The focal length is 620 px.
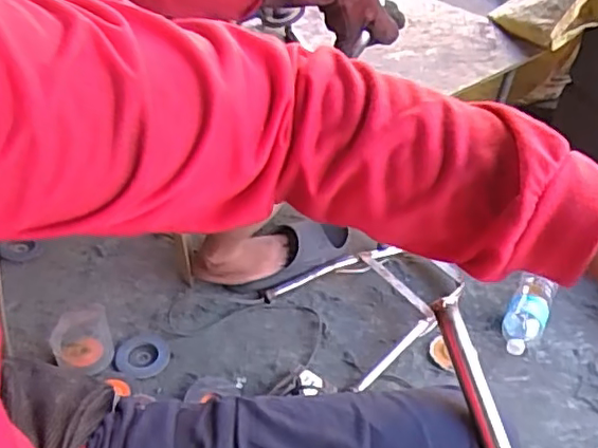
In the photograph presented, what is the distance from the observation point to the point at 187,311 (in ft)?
4.200

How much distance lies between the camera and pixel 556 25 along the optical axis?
125.3 centimetres

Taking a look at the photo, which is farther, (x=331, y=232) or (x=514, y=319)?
(x=331, y=232)

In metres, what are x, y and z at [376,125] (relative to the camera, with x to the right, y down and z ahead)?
(0.039, -0.049, 0.309)

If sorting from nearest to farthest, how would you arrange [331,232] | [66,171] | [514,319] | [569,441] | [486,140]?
[66,171]
[486,140]
[569,441]
[514,319]
[331,232]

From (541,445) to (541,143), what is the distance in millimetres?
953

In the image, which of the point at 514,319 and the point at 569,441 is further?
the point at 514,319

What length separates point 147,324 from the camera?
1252 mm

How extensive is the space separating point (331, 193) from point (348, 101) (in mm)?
49

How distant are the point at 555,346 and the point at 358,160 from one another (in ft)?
3.590

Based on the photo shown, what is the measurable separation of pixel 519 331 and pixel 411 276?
270 millimetres

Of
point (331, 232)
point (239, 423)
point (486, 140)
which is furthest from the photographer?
point (331, 232)

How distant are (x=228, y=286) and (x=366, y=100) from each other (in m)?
1.035

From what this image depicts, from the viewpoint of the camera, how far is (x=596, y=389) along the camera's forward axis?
3.833ft

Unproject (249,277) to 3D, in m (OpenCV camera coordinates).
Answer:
(-0.102, 0.110, 1.282)

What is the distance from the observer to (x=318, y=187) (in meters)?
0.332

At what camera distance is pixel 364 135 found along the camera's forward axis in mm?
308

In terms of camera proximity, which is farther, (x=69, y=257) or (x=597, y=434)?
(x=69, y=257)

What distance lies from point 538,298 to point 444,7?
0.805 metres

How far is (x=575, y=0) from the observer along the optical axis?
49.15 inches

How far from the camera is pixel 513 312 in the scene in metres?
1.260

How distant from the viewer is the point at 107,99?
248mm

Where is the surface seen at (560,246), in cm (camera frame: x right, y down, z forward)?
(11.9, 1.0, 28.0)
